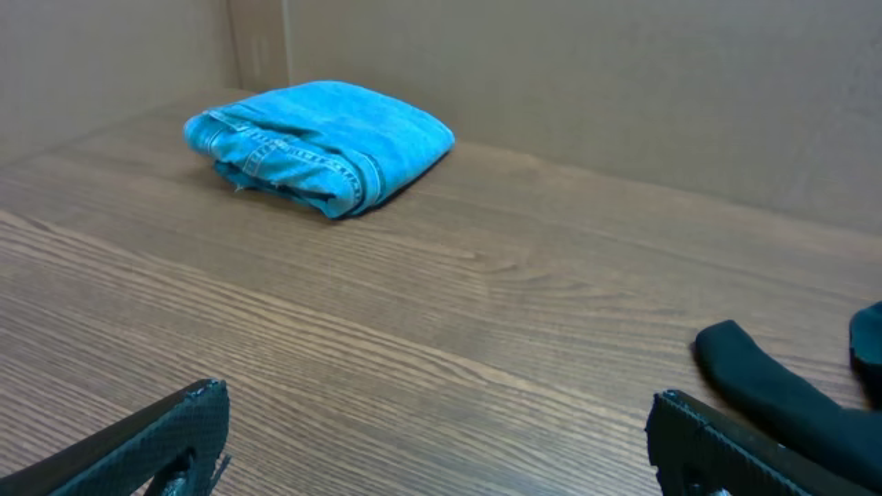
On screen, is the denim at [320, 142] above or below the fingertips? The denim at [320, 142] appears above the fingertips in the camera image.
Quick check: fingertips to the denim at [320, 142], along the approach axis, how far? 35.8 cm more.
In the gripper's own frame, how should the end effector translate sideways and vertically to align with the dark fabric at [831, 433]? Move the gripper 23.5 cm right and 14.5 cm down.
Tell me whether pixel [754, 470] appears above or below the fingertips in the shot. In the shot, pixel [754, 470] is below the fingertips.
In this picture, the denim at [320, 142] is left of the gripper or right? Left for the denim at [320, 142].
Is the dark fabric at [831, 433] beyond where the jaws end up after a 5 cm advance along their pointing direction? yes
